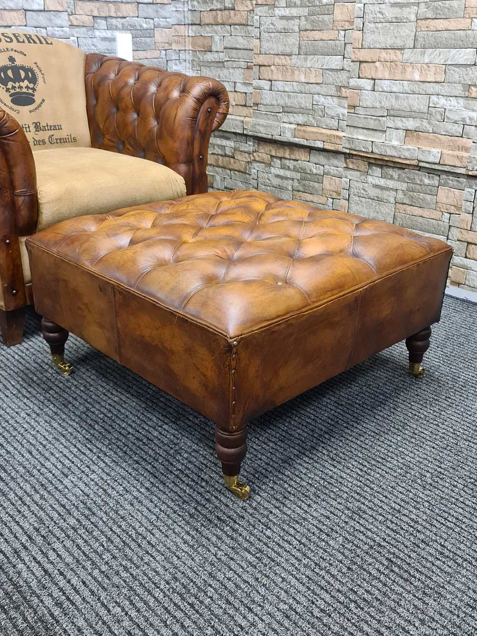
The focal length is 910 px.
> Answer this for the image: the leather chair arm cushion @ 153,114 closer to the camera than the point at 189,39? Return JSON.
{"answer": true}
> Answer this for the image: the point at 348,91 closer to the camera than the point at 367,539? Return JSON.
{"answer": false}
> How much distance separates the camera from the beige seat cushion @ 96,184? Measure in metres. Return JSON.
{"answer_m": 2.99}
